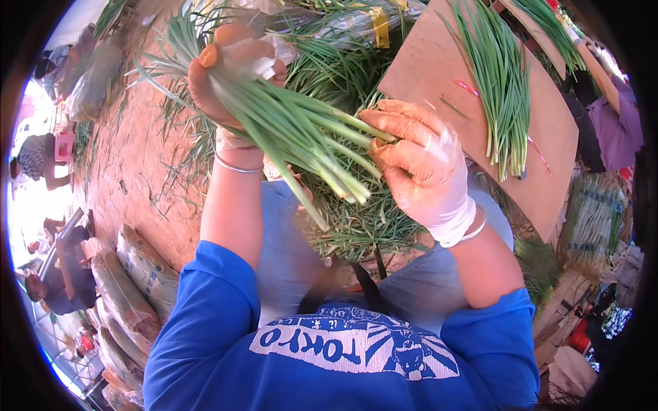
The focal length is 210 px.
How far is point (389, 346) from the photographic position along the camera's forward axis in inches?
6.90

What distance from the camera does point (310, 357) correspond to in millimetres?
166

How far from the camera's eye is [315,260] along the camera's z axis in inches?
15.17

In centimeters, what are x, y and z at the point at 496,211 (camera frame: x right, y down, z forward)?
(28.7, 2.1, 27.8)

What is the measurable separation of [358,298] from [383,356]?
0.819 feet

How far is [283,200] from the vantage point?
388 millimetres

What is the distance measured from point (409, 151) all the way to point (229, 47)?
177 mm

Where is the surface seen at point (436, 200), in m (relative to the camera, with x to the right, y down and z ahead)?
(0.086, 0.001, 0.154)

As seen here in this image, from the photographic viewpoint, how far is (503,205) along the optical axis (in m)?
0.71

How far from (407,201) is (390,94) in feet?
0.76

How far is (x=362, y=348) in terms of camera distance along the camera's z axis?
0.18 metres

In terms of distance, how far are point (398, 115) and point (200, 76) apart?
0.605 ft

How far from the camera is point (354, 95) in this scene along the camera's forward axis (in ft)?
1.77

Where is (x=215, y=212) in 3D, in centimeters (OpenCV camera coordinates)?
(-14.2, 1.6, 23.7)

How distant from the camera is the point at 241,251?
0.26 m

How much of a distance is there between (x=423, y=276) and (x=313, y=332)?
22.9 centimetres

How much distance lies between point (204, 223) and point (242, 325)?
0.14m

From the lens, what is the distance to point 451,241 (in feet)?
0.59
